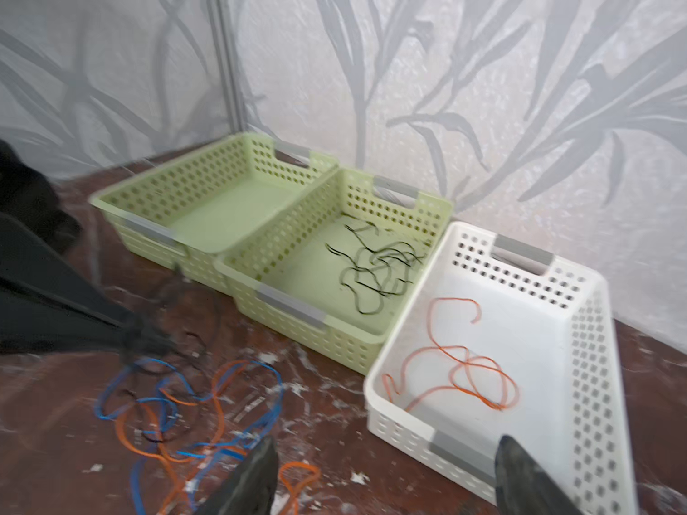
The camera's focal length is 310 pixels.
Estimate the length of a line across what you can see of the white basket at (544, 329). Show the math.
True span ≈ 29.5 cm
Edges: (486, 499), (577, 264)
Span in the image = √((577 - 486)² + (499 - 264)²) = 252 px
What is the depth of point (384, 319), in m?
0.410
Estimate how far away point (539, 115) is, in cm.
44.3
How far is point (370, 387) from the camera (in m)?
0.254
